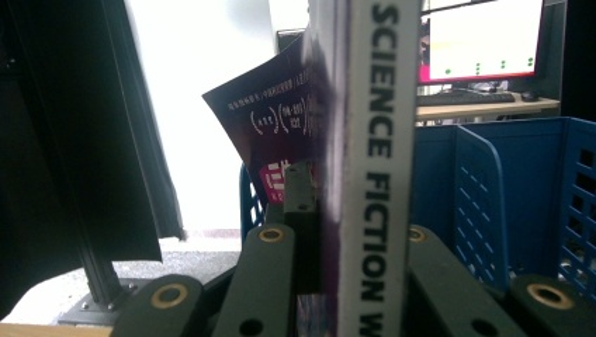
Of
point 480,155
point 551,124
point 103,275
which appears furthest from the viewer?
point 103,275

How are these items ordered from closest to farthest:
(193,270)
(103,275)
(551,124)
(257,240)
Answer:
(257,240), (551,124), (103,275), (193,270)

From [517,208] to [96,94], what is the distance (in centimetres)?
140.1

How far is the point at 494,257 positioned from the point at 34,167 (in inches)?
62.33

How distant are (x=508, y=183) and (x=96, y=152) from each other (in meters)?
1.43

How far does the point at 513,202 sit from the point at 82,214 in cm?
157.5

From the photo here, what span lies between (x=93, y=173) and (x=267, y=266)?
149.9 cm

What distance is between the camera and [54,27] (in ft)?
3.77

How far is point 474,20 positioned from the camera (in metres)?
1.43

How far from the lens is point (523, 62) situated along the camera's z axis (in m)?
1.38

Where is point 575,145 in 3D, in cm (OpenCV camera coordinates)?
(21.6, -1.8, 23.6)

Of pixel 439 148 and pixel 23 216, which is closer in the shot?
pixel 439 148

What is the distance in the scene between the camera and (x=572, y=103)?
3.782 feet

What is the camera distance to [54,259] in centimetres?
132.1

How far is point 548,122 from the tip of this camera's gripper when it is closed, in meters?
0.24

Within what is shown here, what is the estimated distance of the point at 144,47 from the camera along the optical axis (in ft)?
5.43

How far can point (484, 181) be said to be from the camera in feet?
0.68

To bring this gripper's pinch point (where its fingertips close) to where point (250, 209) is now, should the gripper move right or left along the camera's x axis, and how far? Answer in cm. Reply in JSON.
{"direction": "left", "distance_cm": 4.5}

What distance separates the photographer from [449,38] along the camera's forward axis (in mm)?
1501

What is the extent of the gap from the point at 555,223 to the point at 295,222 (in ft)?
0.95

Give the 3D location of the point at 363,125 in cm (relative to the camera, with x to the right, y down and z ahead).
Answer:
(1.0, -0.6, 4.4)

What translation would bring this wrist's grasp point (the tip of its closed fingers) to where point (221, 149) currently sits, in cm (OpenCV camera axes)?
(-44.3, -11.3, 163.4)

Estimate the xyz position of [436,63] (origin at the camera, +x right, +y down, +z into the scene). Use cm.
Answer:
(71.6, -53.8, 156.7)

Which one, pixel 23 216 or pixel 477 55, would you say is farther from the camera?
pixel 477 55

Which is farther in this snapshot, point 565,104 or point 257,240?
point 565,104

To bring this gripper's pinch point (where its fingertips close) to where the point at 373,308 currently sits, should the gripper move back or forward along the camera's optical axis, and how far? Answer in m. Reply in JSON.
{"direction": "back", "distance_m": 0.062}

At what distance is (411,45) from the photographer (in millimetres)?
41
